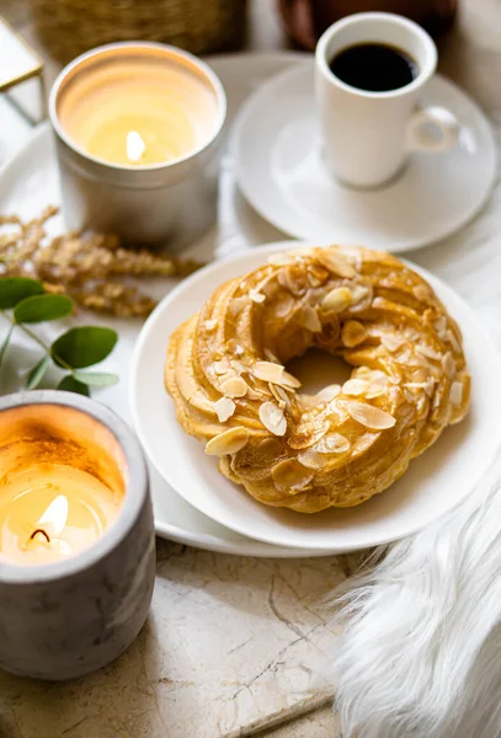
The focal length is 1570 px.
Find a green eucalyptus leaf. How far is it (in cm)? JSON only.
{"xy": [84, 346], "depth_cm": 65.1}
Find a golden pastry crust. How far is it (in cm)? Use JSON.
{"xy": [332, 418], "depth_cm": 61.0}
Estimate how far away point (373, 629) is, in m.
0.589
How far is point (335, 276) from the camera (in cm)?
63.9
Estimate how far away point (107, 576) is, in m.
0.538
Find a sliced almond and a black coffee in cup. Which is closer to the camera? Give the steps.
Sliced almond: pixel (371, 416), depth ≈ 60.6 cm
Black coffee in cup: pixel (374, 67), depth ≈ 70.0 cm
Compare the depths: 60.6 < 70.0
Closer to the camera: sliced almond
